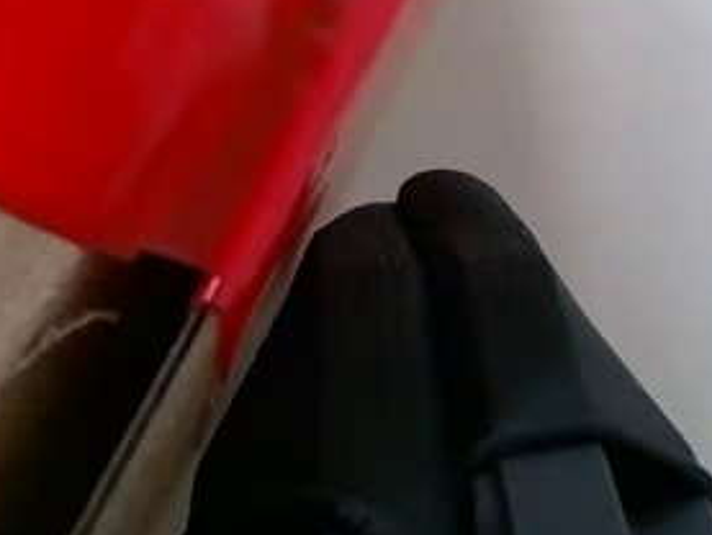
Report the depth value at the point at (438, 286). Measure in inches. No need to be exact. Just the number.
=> 3
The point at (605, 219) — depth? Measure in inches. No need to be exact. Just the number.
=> 5
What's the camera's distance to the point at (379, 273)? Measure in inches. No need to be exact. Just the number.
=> 3
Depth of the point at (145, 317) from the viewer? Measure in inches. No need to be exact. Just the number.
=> 2
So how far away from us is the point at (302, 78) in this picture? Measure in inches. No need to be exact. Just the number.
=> 2
